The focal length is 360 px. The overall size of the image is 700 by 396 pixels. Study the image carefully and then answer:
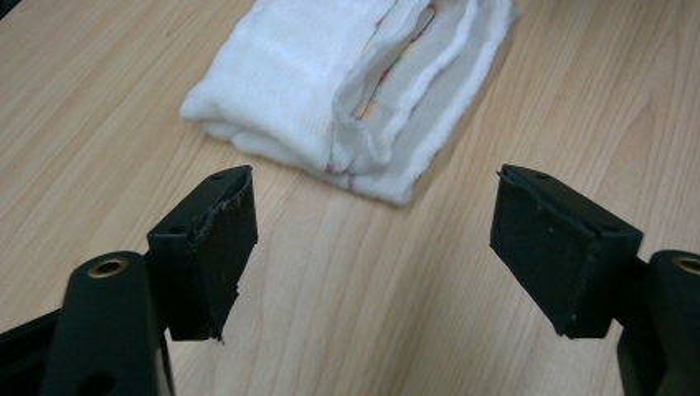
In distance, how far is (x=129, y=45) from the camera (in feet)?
0.864

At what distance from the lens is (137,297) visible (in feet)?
0.199

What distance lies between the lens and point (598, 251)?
67 millimetres

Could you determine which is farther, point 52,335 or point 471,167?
point 471,167

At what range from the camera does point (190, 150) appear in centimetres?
21.1

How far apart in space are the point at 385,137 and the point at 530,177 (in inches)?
3.77

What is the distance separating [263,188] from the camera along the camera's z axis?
191 mm

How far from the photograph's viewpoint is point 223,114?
192 millimetres

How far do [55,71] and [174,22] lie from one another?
0.097 m

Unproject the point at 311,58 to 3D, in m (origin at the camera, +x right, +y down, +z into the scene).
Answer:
(-0.021, -0.074, 0.190)

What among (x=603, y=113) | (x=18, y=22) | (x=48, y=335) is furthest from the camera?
(x=18, y=22)

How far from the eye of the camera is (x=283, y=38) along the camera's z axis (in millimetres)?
191

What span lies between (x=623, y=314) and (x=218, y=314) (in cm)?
8.2

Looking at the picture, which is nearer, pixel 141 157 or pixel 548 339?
pixel 548 339

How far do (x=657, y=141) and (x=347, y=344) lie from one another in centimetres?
16.7

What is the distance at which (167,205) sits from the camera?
7.81 inches

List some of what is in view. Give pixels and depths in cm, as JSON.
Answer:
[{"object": "cloth", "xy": [347, 84], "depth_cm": 17.1}]

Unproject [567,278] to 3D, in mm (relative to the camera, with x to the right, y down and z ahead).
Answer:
(45, 17, 75)
